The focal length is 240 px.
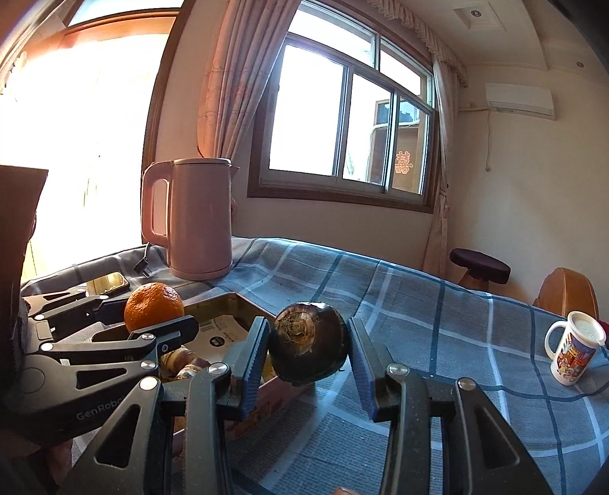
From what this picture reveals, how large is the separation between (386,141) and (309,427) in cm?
195.7

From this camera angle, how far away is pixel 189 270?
0.41 metres

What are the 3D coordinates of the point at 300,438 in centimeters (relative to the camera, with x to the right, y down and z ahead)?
(-0.4, 15.5, 14.8)

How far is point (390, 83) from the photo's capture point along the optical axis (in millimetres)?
1482

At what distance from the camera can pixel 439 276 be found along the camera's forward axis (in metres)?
2.13

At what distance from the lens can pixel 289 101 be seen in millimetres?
1213

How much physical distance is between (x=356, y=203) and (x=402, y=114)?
3.424 ft

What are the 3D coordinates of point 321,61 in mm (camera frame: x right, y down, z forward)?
(111, -1241, 1222)

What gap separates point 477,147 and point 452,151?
0.37 m

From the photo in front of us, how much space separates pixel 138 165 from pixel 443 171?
2.41m

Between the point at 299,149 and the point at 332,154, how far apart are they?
9.96 inches

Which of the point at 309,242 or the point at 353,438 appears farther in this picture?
the point at 309,242

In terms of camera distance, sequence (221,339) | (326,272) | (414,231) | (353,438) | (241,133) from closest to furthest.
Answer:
(353,438) → (221,339) → (326,272) → (241,133) → (414,231)

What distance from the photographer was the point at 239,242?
1.855ft

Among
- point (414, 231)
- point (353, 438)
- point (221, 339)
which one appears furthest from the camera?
point (414, 231)

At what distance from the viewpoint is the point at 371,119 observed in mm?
1577

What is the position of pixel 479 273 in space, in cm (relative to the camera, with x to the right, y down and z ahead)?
(140.8, 18.3, 152.6)

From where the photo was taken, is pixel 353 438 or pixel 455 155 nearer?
pixel 353 438

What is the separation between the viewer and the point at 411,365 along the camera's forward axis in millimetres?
245

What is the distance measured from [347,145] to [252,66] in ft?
2.79

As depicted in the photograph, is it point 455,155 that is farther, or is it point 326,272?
point 455,155

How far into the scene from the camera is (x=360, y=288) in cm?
39.5

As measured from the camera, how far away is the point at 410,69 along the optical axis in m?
1.70
